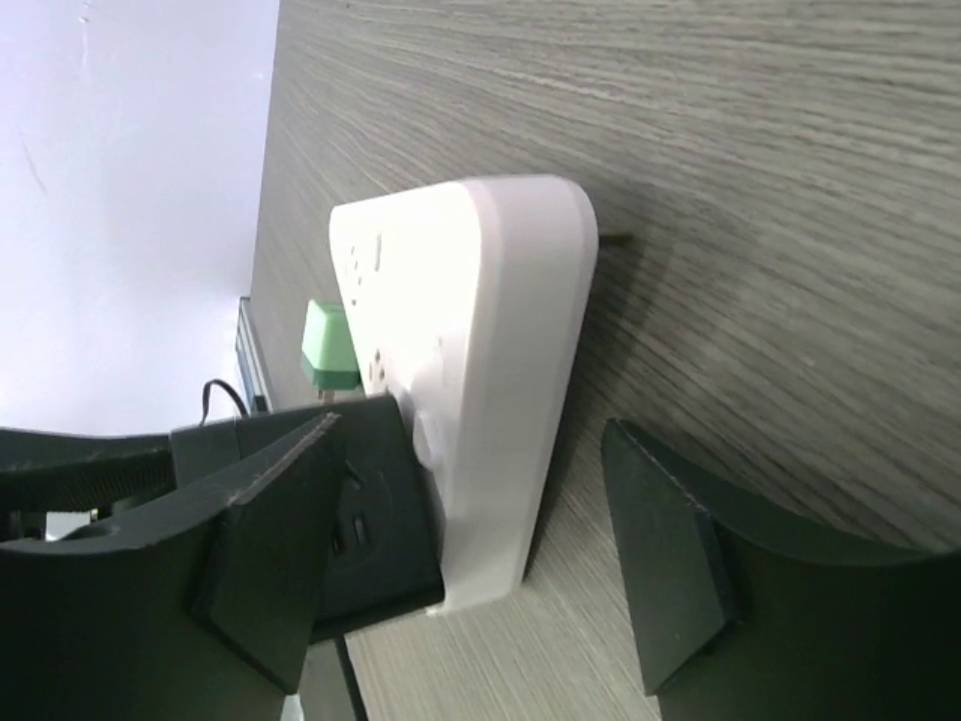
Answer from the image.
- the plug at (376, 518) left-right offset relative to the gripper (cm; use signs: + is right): -2.4
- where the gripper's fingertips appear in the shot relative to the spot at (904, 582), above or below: above
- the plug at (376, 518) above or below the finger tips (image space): below
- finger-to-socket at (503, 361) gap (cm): 2.5
